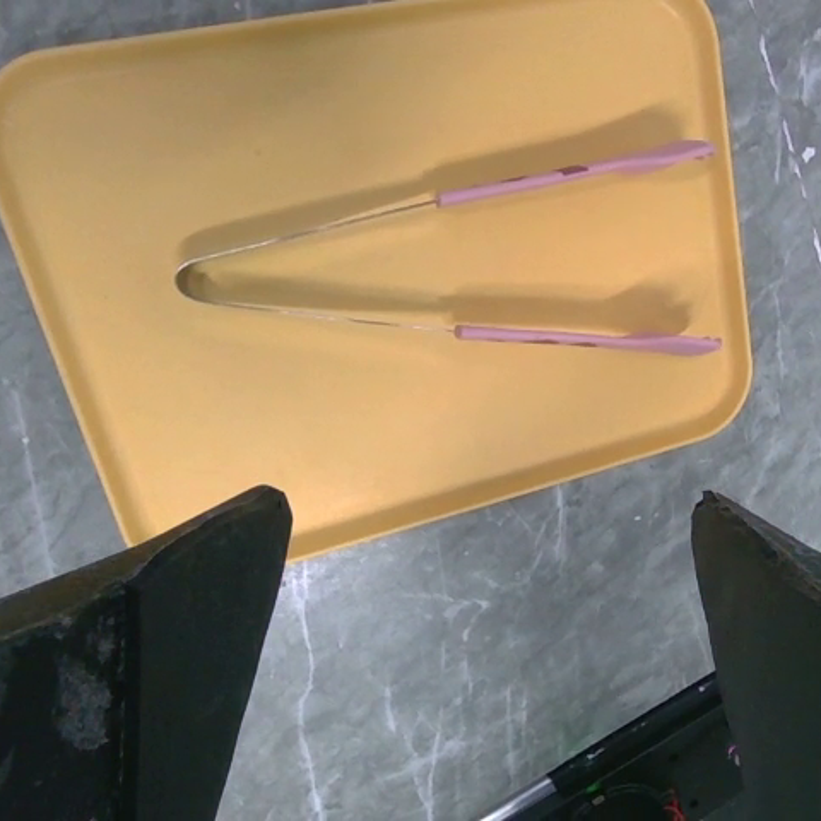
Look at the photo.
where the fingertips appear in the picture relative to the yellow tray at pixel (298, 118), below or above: below
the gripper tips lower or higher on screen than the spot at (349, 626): higher
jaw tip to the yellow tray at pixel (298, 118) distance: 22.6 cm
